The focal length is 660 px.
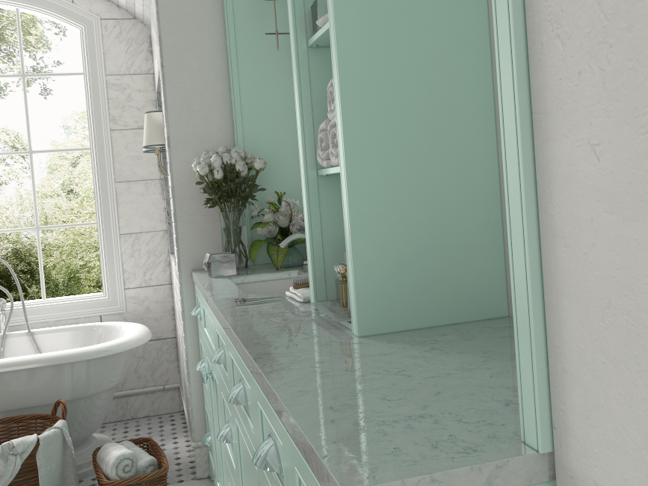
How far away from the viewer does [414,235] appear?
69.3 inches

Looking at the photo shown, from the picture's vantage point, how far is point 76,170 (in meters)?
9.29

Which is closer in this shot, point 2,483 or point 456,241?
point 456,241

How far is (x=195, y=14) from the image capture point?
3502 millimetres

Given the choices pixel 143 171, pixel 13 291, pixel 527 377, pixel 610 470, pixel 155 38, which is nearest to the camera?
pixel 610 470

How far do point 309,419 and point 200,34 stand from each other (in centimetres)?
283

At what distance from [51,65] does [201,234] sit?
681 centimetres

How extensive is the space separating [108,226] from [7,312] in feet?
2.84

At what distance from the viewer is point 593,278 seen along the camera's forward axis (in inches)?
32.6

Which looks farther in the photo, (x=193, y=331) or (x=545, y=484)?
(x=193, y=331)

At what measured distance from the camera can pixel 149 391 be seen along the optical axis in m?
4.74

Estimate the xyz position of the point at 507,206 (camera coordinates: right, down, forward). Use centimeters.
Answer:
(27, -5, 96)

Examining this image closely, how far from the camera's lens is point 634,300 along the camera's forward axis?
0.76m

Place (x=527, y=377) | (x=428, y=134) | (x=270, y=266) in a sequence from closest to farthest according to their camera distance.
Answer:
(x=527, y=377)
(x=428, y=134)
(x=270, y=266)

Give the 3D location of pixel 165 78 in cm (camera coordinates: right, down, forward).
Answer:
(-85, -88, 348)

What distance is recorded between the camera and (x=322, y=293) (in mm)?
2168

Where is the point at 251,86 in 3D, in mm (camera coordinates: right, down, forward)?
(-393, -849, 3549)

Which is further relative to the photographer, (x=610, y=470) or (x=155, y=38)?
(x=155, y=38)

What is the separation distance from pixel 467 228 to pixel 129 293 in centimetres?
339

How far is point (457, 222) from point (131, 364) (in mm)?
3510

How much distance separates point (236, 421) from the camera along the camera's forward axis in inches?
83.6

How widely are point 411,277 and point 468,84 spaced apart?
1.77 ft

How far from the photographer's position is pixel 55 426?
320 centimetres
